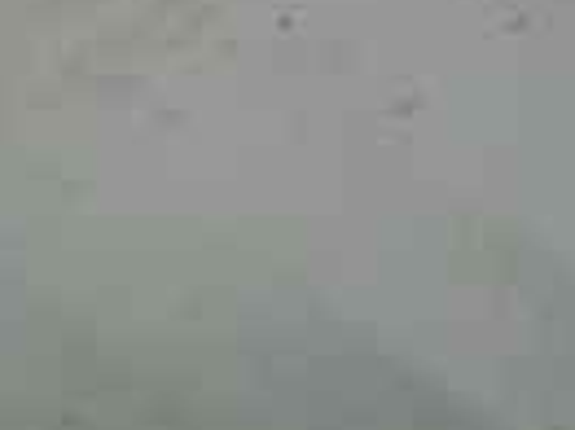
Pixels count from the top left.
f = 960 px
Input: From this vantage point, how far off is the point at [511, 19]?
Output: approx. 18.7 centimeters
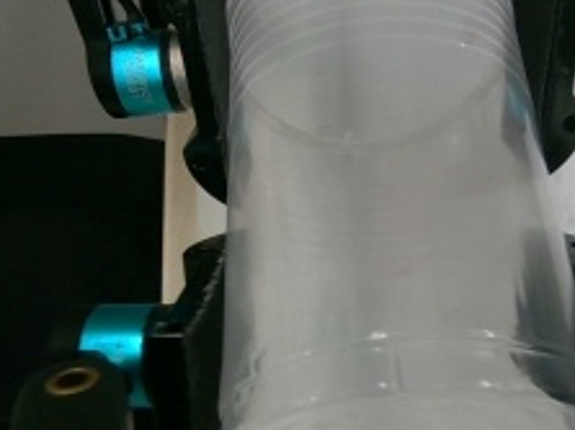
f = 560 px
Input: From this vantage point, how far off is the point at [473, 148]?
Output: approx. 7.4 centimeters
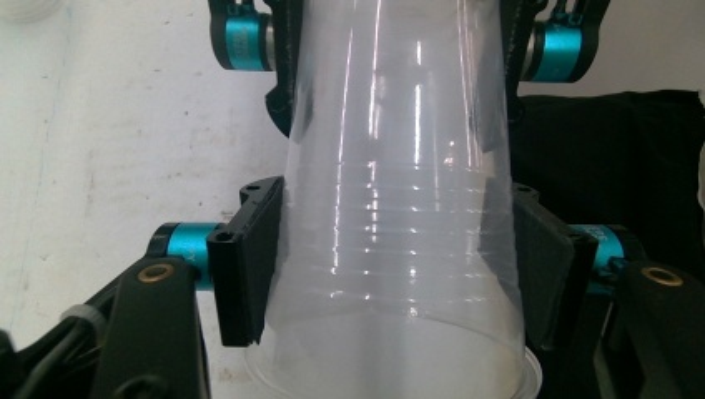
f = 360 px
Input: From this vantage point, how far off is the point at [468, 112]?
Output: approx. 8.1 centimeters
